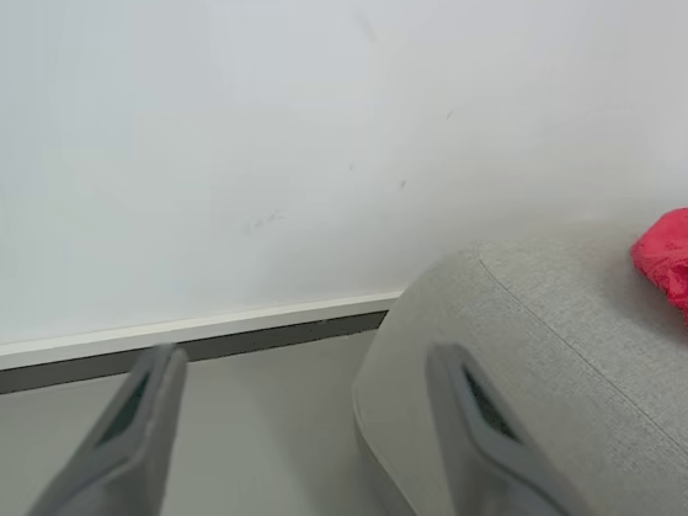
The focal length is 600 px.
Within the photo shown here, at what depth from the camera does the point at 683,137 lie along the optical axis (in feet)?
3.63

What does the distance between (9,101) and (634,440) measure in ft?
1.79

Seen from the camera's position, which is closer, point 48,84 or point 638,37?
point 48,84

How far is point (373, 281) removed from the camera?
89.2 cm

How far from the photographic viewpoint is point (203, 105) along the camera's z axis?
0.59m

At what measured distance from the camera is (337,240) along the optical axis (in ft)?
2.63

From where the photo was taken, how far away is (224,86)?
23.15 inches

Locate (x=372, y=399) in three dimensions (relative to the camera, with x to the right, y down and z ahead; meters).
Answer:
(0.029, 0.144, 0.606)

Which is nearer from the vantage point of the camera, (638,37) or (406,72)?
(406,72)

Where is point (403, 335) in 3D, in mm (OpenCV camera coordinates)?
(56, 75, 576)

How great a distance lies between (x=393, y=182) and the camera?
2.602 feet

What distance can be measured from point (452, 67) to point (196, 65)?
315 mm

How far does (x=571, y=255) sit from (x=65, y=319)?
0.52 m

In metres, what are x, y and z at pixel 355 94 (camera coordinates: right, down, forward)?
(0.011, -0.177, 0.678)

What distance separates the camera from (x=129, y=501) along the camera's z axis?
8.0cm

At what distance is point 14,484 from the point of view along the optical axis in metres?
0.56

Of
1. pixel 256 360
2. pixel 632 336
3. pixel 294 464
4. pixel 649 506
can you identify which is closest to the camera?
pixel 649 506

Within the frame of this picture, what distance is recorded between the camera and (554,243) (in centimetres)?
55.8

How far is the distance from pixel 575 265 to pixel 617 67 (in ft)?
1.57

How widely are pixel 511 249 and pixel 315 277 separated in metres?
0.33

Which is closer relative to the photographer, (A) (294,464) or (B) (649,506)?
(B) (649,506)

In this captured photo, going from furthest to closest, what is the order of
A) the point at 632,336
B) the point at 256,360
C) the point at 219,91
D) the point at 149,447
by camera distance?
the point at 256,360
the point at 219,91
the point at 632,336
the point at 149,447

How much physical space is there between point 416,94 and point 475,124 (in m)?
0.12
